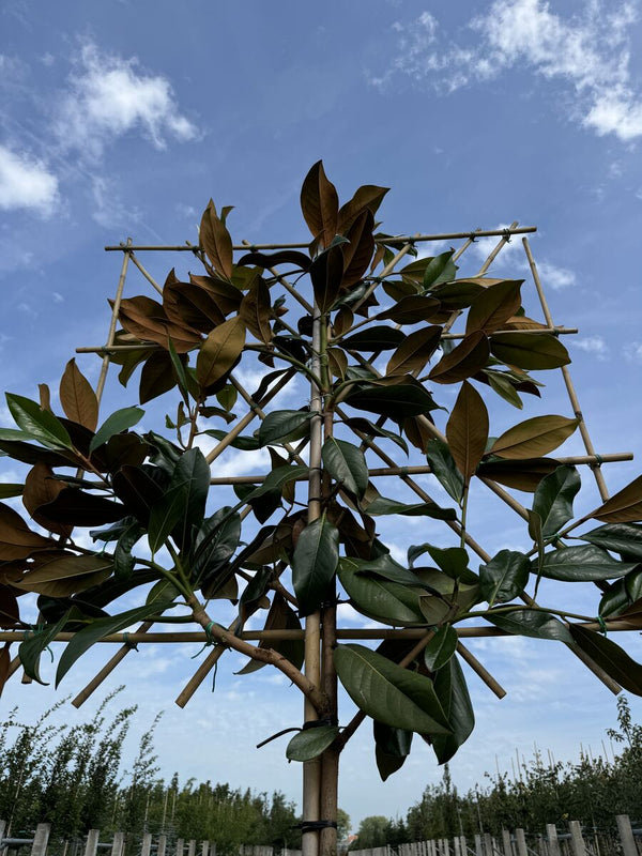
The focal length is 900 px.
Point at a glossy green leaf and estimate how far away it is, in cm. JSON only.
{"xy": [102, 631], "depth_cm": 150.6}
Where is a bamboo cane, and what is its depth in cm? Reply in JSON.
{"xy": [307, 245], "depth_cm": 231.4}
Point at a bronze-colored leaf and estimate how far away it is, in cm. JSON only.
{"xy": [468, 430], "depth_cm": 166.9}
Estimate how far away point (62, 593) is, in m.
1.663
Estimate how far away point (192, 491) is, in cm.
162.3
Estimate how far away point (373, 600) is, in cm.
153.3
